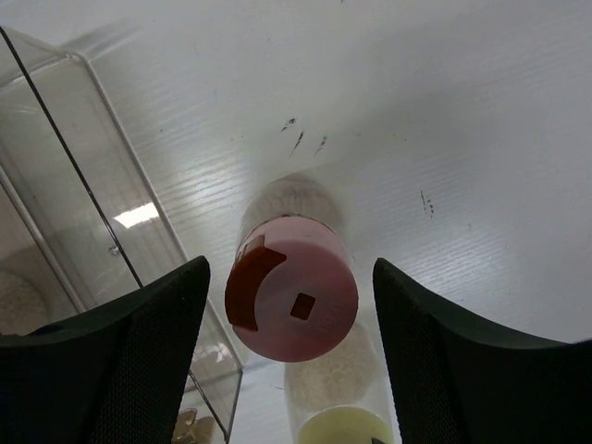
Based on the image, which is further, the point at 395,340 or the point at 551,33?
the point at 551,33

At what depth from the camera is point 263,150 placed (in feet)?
0.721

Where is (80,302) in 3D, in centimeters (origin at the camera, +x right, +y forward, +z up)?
(-14.7, 23.7, -5.5)

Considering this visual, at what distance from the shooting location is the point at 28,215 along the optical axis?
0.224 meters

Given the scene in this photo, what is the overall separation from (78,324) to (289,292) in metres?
0.063

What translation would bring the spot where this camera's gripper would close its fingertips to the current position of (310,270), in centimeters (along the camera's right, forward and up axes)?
(0.8, -2.6, 0.2)

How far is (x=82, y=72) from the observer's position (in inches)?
8.21

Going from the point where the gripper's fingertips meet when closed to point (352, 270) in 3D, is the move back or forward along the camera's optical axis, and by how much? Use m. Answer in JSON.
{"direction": "forward", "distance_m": 0.088}

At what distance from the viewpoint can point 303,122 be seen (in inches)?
8.54

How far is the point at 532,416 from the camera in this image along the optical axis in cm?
5.0

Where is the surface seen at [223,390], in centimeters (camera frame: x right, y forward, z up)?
(-5.6, 25.2, -12.0)

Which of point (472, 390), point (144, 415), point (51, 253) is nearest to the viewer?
point (472, 390)

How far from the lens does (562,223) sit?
0.233 m

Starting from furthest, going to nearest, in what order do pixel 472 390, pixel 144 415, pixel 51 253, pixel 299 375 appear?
pixel 51 253, pixel 299 375, pixel 144 415, pixel 472 390

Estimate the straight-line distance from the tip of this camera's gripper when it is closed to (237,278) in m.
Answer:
0.031

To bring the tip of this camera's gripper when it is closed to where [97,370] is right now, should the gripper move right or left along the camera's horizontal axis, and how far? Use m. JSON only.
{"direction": "left", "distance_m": 0.036}

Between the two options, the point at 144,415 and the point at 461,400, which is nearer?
the point at 461,400

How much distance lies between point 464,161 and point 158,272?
8.12 inches

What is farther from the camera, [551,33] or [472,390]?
[551,33]

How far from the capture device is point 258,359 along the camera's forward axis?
0.249 m

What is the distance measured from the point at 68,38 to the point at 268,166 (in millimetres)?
134

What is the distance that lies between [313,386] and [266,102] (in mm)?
161

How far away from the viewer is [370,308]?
0.243 m

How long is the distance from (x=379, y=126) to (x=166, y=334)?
16.7cm

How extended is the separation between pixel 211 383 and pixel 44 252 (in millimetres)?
139

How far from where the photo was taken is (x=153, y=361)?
0.322ft

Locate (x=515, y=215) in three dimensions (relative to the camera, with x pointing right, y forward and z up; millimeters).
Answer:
(136, 231, 2)
